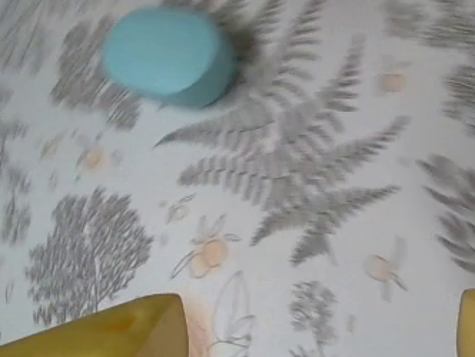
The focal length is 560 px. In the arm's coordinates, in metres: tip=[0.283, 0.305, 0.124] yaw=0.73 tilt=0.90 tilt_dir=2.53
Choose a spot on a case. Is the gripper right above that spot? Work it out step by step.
Case: at (170, 56)
Spot straight below the gripper: (409, 340)
Error right in the picture ~ -0.087 m
Error up in the picture ~ 0.113 m
Picture right, in the arm's axes = (cos(yaw), sin(yaw)) = (cos(0.73), sin(0.73)) = (0.745, 0.667)
Picture up, in the arm's axes = (-sin(yaw), cos(yaw)) = (-0.667, 0.745)
Move = error right * picture right + error up * picture up = -0.087 * (0.745, 0.667) + 0.113 * (-0.667, 0.745) = (-0.140, 0.026) m
New position = tip + move = (0.283, 0.305) + (-0.140, 0.026) = (0.143, 0.331) m
Length of the move = sqrt((-0.140)**2 + 0.026**2) = 0.142 m
Lined up (within 0.02 m)? 0.142 >= 0.02, so no
